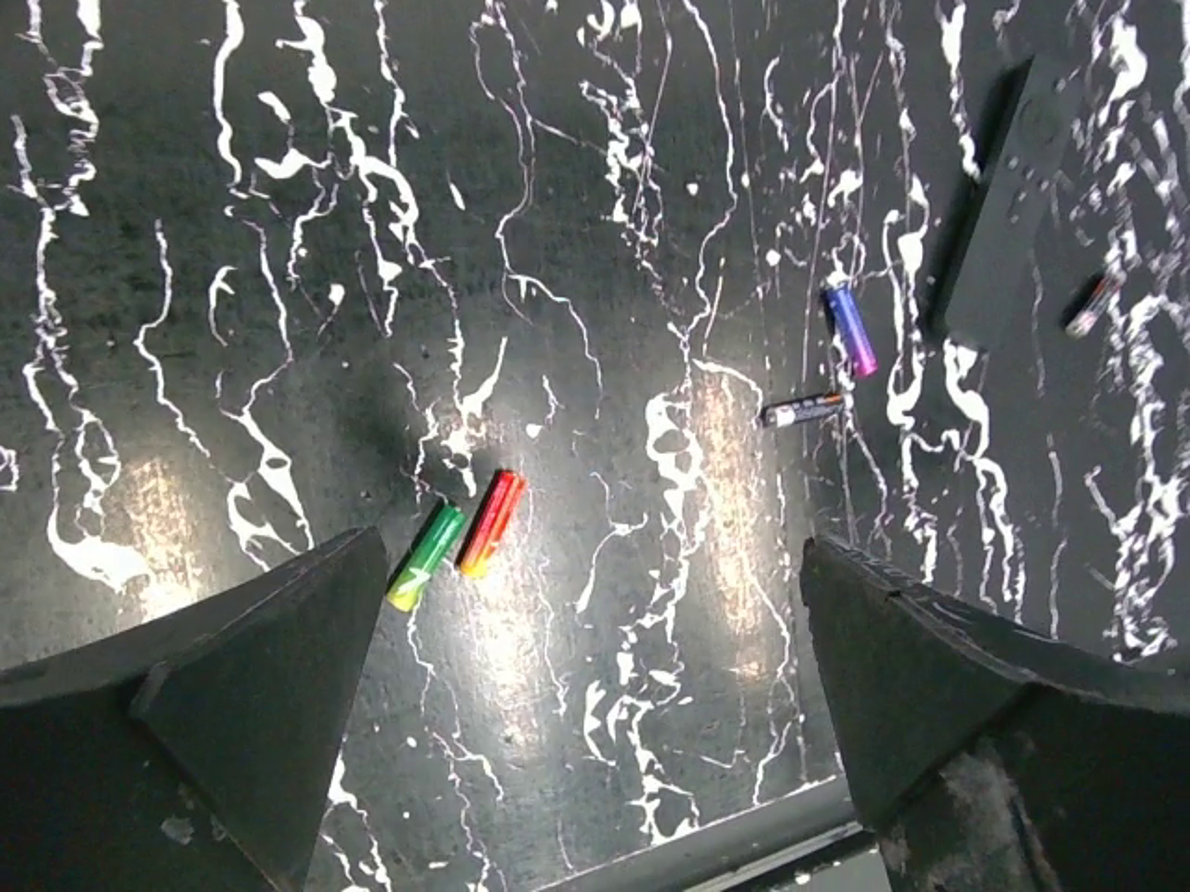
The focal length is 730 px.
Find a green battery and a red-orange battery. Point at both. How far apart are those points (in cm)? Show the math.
Green battery: at (428, 554), depth ≈ 27.6 cm
Red-orange battery: at (491, 521), depth ≈ 28.3 cm
Offset in the image plane ≈ 2.6 cm
Depth offset = 28.3 - 27.6 = 0.7 cm
Distance = √(offset in the image plane² + depth offset²) = √(2.6² + 0.7²) = 2.7 cm
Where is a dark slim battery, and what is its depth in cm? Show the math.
Pixel: (804, 409)
Edge pixels: (757, 419), (844, 401)
Size in the image = √((844 - 757)² + (419 - 401)²) = 89 px
Actual size ≈ 4.3 cm
Distance = focal length × actual size / size in the image = 730 × 4.3 / 89 = 35.3 cm
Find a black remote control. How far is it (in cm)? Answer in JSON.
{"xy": [1014, 205], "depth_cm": 36.1}
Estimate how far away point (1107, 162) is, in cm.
39.8
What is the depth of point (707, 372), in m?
0.321
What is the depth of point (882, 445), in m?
0.357
